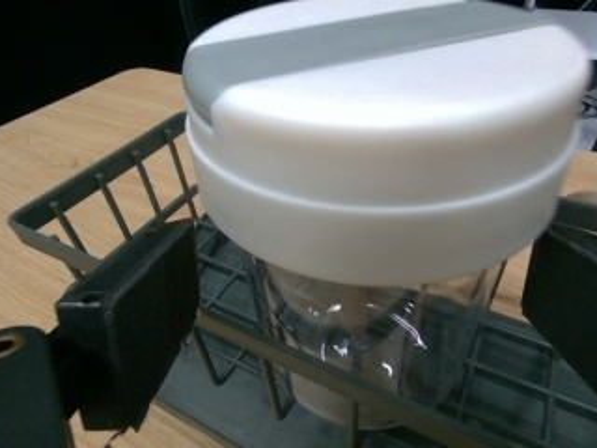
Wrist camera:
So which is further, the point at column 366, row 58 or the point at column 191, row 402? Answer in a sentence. The point at column 191, row 402 is further.
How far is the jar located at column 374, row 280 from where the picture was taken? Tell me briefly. Depth: 2.7 inches.
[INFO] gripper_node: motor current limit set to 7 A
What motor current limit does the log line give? 7 A
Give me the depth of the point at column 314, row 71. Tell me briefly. Depth: 2.6 inches.
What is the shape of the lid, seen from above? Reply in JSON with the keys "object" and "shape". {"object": "lid", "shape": "round"}
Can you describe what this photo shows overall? A clear container with a thick white lid, which has a grey band across its top, fills much of the view. Behind and around it is a dark grey wire rack on a light wood-grain table, and the black jaws of a gripper show at the left and right edges. The background beyond the table is mostly dark.
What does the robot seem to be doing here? It seems to be picking up a lidded container from a wire rack or placing it there.
